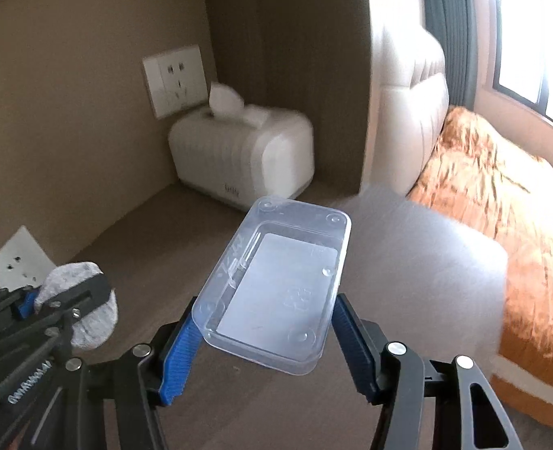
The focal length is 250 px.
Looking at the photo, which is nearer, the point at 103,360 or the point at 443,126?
the point at 103,360

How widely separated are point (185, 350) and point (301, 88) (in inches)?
10.36

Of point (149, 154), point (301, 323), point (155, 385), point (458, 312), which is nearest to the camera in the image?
point (155, 385)

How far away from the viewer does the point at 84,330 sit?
96 millimetres

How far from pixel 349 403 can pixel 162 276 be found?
19.3cm

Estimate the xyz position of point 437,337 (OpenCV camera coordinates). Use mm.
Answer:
(129, 86, 152)

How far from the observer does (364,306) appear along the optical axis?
0.183 meters

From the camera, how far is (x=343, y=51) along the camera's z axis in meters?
0.188

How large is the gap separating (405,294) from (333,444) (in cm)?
13.3

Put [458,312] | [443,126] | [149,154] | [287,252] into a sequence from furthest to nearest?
[443,126], [149,154], [458,312], [287,252]

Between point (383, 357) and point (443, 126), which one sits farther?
point (443, 126)

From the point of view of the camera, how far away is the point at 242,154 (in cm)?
21.2

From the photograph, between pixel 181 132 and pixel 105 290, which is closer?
pixel 105 290

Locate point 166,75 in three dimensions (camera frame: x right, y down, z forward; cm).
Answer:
(-13.5, -19.0, 24.9)

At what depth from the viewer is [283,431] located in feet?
0.384

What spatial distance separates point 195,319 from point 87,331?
2.71 inches

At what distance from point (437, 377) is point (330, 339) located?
11.0 centimetres

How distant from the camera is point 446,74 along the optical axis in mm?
1316

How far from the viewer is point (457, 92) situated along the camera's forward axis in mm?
1345

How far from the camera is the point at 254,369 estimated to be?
0.152 m

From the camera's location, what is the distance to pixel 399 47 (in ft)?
1.228

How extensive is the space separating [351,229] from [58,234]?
341mm

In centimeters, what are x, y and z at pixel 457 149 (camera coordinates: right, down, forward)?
(89.1, -38.4, 94.6)
